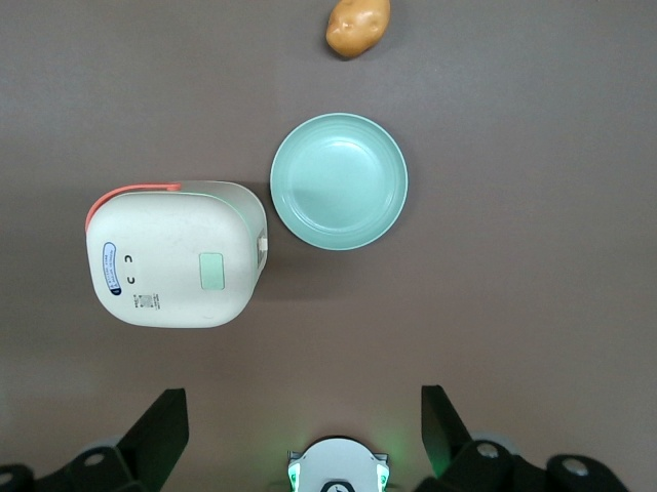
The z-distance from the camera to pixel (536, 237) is 61.8 centimeters.
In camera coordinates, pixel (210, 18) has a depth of 53.7 centimeters.
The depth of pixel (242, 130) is 57.8 centimeters.
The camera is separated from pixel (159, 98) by 56.7 centimeters.
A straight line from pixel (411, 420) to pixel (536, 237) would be 39.1 centimeters long.
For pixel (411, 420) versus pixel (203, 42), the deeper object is pixel (411, 420).
